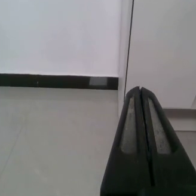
Does the gap between the lens and pixel (152, 83) exceed 19 in? Write 1 for yes and 0 for no.
1
What distance separates the grey floor near (23, 159) from the camera? (in inches) Number only.
29.5
Is pixel (118, 113) nearer to the point the photo was taken from than pixel (91, 4)? Write 1 for yes and 0 for no.
0
Where along the depth axis is pixel (45, 142), counting from the camera? (in inches) Number only.
31.6
